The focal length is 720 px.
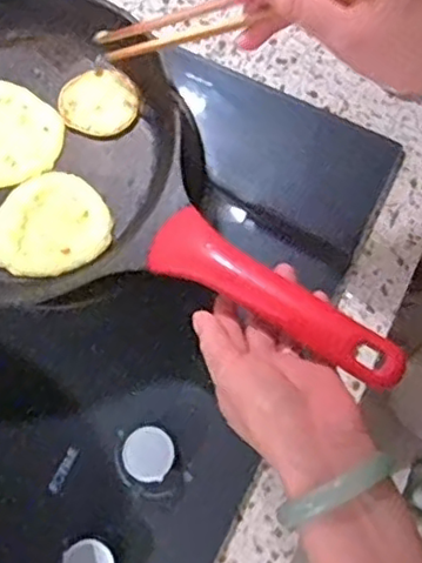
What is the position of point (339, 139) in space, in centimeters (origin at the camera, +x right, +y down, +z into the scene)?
(11.5, -12.8, 63.3)

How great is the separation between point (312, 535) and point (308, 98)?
0.409 meters

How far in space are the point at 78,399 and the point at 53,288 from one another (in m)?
0.126

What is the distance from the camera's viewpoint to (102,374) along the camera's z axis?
0.606 meters

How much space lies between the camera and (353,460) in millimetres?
381

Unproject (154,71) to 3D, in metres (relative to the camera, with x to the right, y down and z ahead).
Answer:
(-0.046, -0.170, 0.566)

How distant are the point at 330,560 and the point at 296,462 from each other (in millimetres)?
47

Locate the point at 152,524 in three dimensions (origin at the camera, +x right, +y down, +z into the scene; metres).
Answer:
(-0.046, 0.189, 0.594)

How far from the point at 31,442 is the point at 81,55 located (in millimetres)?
318

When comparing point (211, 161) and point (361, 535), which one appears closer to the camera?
point (361, 535)

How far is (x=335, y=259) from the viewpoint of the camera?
624mm

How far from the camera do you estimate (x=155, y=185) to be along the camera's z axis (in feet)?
1.826

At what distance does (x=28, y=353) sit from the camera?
61.3cm

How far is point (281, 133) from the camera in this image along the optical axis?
24.94 inches

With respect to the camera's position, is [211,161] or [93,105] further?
[211,161]

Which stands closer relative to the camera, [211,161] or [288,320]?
[288,320]

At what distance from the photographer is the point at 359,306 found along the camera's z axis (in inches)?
24.23

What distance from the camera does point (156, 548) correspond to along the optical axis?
0.592 meters

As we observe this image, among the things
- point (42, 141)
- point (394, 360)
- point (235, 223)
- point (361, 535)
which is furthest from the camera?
point (235, 223)

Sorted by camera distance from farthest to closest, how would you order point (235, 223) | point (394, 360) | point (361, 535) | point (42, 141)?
point (235, 223)
point (42, 141)
point (394, 360)
point (361, 535)

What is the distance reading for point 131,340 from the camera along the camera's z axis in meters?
0.605

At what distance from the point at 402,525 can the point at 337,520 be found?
0.116ft

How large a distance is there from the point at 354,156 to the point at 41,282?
0.292 meters
